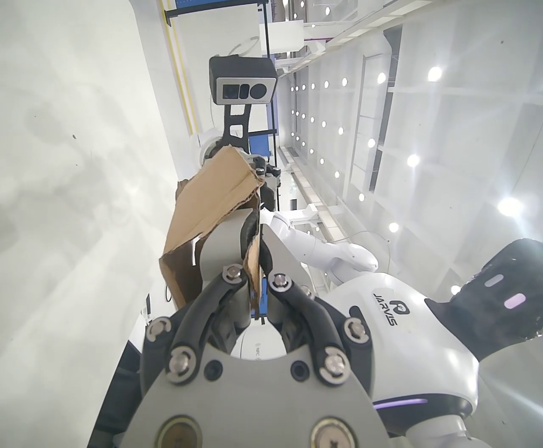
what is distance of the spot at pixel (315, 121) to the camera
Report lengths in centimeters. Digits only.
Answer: 741.8
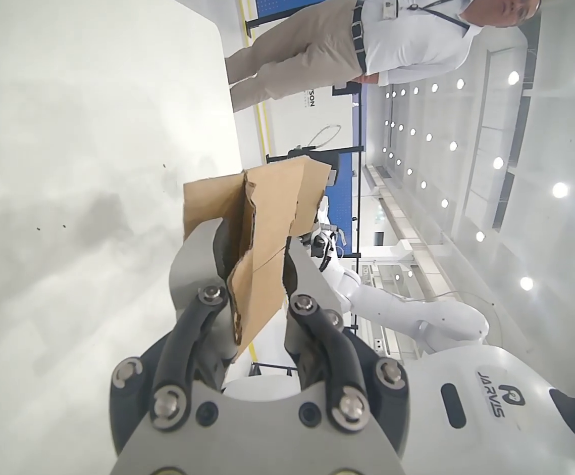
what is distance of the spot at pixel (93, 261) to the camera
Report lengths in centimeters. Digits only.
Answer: 25.0
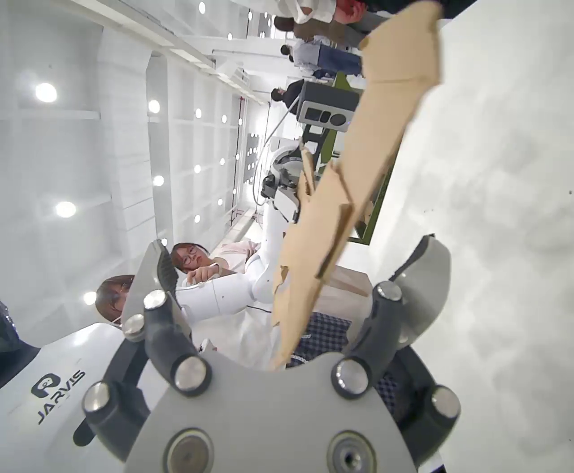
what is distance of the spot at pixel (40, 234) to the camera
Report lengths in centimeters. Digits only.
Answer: 292.4
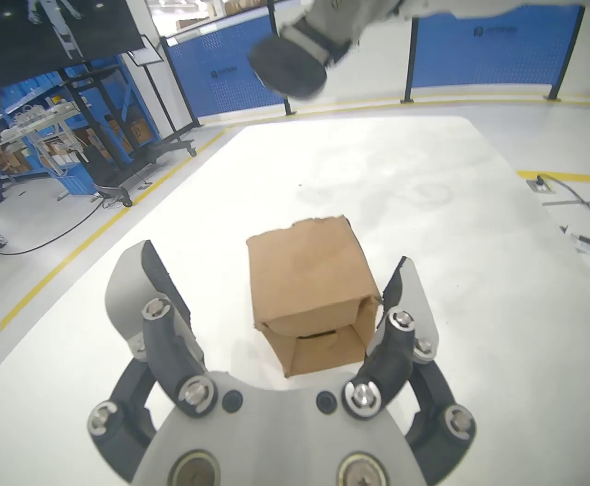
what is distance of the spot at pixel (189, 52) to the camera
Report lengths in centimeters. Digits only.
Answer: 268.0
